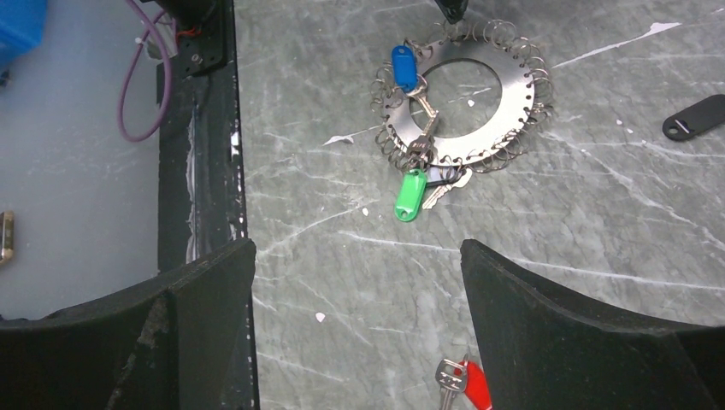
[request] Which side of the green-tagged key at x=414, y=178 is the inner side, facing the black tag at x=698, y=119, in the image, right or left? Format: JSON
[reply] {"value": "right"}
[request] If a box is put right beside the black tag at x=698, y=119 on its right-hand side in the picture, is it horizontally closer to the green-tagged key at x=414, y=178 than the black tag at x=698, y=119 is? Format: JSON
[reply] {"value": "no"}
